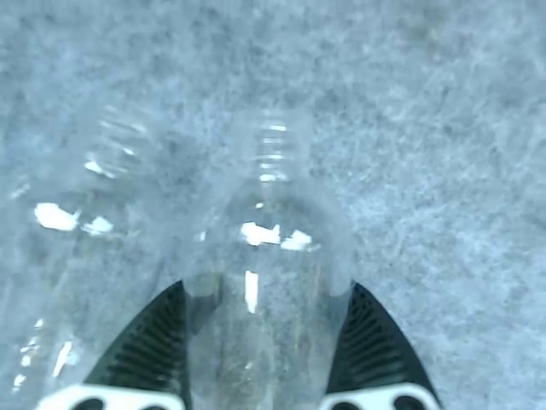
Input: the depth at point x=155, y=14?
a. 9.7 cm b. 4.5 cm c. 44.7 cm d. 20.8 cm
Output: a
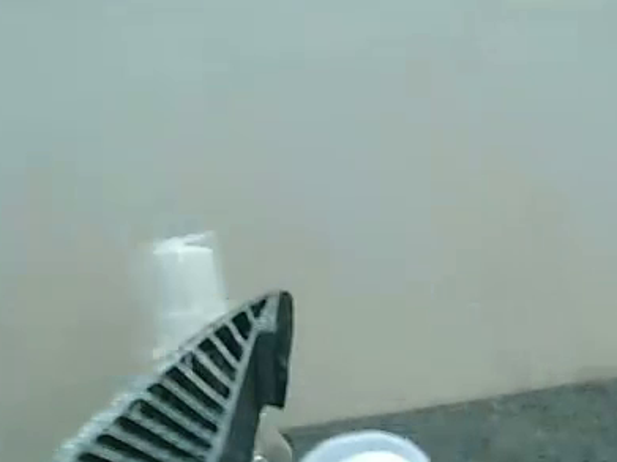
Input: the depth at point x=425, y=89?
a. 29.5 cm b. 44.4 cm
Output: a
